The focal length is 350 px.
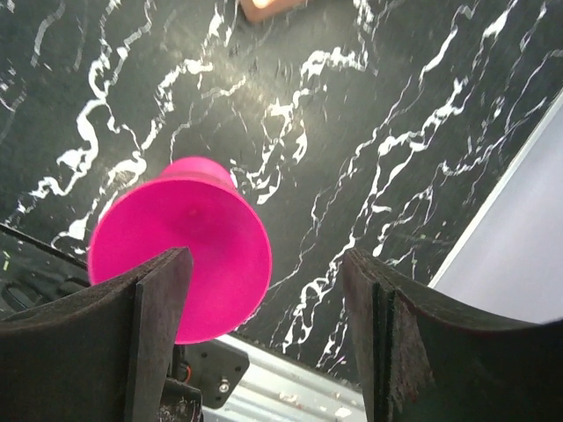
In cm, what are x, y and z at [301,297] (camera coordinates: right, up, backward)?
(2.0, -8.8, -36.7)

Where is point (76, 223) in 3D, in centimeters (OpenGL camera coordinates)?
(-18.1, -0.8, -30.2)

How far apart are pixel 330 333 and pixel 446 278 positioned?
149 mm

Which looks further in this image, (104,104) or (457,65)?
(457,65)

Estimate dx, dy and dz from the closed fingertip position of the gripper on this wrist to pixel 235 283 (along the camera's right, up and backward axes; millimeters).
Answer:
(-19, -23, -52)

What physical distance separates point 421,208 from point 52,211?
35.7 cm

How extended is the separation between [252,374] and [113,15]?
36.4cm

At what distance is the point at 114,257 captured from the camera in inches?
7.12

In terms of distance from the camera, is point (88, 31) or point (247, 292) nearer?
point (247, 292)

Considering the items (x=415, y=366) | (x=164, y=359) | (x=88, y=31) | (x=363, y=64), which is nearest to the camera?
(x=415, y=366)

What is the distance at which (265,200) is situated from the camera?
334 millimetres

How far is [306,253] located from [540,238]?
0.802 ft

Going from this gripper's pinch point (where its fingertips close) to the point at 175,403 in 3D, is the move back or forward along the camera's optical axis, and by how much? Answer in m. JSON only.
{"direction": "forward", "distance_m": 0.081}

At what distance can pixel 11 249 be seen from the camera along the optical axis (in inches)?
11.64

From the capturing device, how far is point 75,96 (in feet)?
0.92

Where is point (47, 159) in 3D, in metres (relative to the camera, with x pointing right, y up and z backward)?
(-0.196, 0.046, -0.286)

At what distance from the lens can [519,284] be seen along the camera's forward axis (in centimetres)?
35.0

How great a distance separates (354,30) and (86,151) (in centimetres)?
25.9

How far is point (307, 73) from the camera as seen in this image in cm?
31.4

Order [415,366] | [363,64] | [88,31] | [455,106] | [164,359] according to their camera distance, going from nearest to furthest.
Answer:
1. [415,366]
2. [164,359]
3. [88,31]
4. [363,64]
5. [455,106]

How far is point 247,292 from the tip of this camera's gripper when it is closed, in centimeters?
4.8

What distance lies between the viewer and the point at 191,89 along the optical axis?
29.6 cm

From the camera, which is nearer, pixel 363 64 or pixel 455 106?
pixel 363 64

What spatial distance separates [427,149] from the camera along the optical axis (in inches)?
14.04

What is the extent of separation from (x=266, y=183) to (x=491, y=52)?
26.4cm

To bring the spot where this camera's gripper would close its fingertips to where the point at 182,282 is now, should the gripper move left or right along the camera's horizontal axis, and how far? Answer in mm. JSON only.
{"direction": "left", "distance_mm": 32}

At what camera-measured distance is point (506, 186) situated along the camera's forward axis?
0.39 metres
